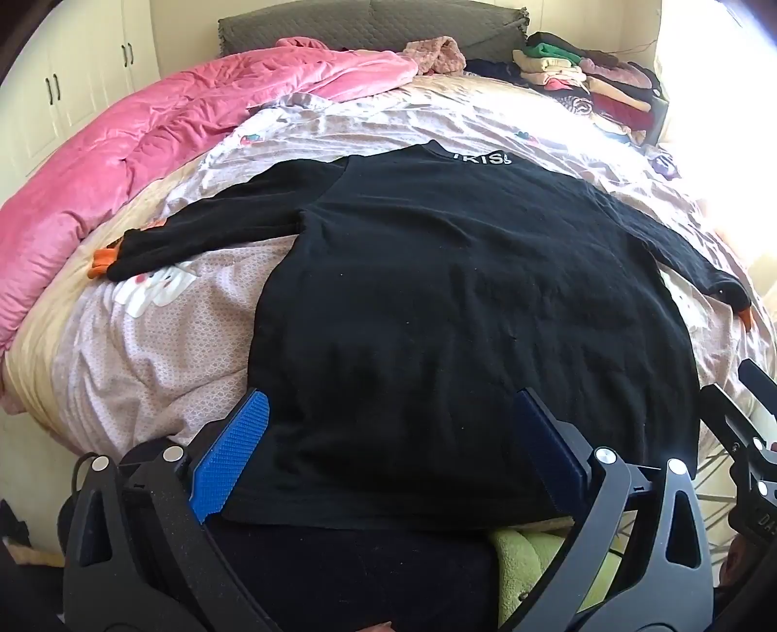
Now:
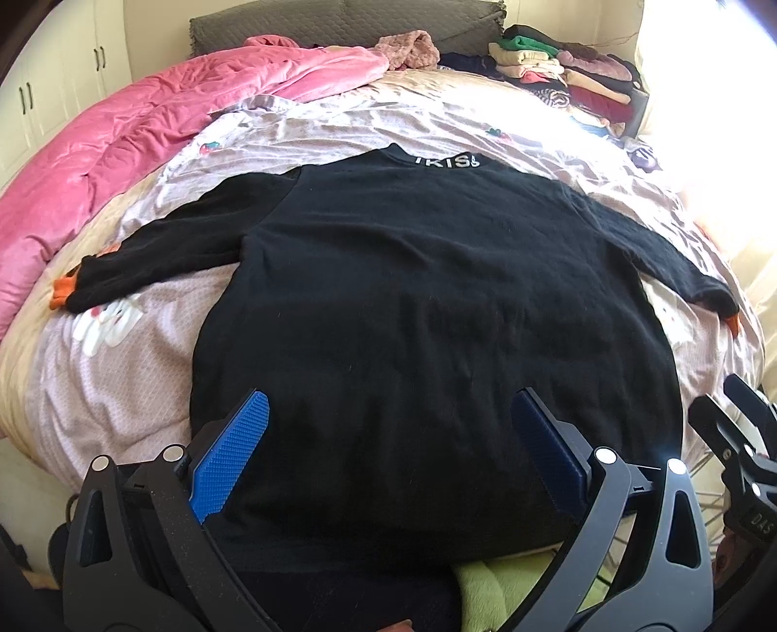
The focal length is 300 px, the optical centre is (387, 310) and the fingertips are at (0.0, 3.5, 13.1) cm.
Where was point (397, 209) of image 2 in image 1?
[441, 197]
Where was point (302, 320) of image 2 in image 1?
[363, 282]
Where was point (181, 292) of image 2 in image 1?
[239, 257]
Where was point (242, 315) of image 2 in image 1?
[305, 276]
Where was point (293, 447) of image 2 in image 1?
[354, 394]
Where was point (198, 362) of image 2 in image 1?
[261, 316]
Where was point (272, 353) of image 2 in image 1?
[335, 309]
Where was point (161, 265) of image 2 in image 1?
[215, 234]
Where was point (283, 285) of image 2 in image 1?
[343, 253]
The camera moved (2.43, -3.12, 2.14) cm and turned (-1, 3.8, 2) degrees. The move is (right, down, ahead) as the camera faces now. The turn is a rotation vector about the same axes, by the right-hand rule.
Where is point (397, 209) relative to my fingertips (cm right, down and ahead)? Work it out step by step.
In image 1: (441, 197)
Lens distortion: too large to triangulate
Depth ≈ 29.6 cm
Right of the camera ≈ 1.0 cm
Down from the camera ≈ -10.3 cm
From the fingertips = (right, down, depth) − fingertips = (1.0, -10.3, 29.6) − (0.0, 3.5, 13.1) = (1.0, -13.8, 16.5) cm
If I closed now, would that point be between the fingertips? no
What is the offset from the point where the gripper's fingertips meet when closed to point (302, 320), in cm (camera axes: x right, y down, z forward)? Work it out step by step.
In image 1: (363, 282)
Lens distortion: small
Corrected for the turn = (363, 282) rotated by (1, -3.8, -2) degrees = (342, 278)
Parallax in y = 278 − 320 = -42 px
Pixels from centre = 278 − 310 = -32 px
Depth = (focal length × move down − pixels from centre × move ahead) ÷ parallax = (300 × (-3.12) − (-32) × 2.14) ÷ (-42) = (-936 − (-68.48)) ÷ (-42) = -867.52 ÷ (-42) = 20.7 cm
Right of the camera = (x − centre x) × depth ÷ focal length = (302 − 387) × 20.7 ÷ 300 = -5.9 cm
Down from the camera = (y − centre y) × depth ÷ focal length = (320 − 310) × 20.7 ÷ 300 = 0.7 cm
From the fingertips = (right, down, depth) − fingertips = (-5.9, 0.7, 20.7) − (0.0, 3.5, 13.1) = (-5.9, -2.8, 7.6) cm
If I closed now, would that point be between the fingertips? no
